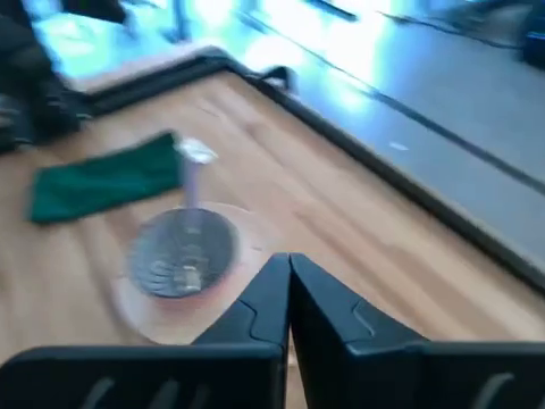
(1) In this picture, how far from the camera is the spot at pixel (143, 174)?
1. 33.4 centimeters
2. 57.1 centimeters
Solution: 2
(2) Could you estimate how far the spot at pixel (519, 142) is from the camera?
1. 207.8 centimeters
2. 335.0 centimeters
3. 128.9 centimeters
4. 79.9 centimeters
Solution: 1
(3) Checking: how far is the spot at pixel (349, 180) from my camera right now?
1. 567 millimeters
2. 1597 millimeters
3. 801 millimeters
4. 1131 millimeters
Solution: 1
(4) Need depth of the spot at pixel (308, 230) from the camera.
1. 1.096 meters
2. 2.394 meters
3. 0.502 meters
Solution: 3
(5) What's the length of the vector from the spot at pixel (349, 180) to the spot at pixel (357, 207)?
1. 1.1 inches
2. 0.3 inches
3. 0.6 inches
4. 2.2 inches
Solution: 4
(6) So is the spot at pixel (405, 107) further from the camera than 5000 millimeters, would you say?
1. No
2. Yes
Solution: 1
